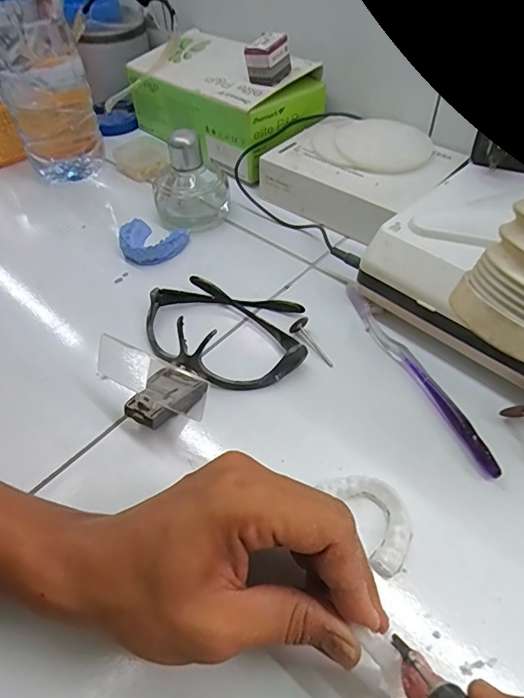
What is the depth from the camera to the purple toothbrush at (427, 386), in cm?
34.3
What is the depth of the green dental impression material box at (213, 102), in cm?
55.1
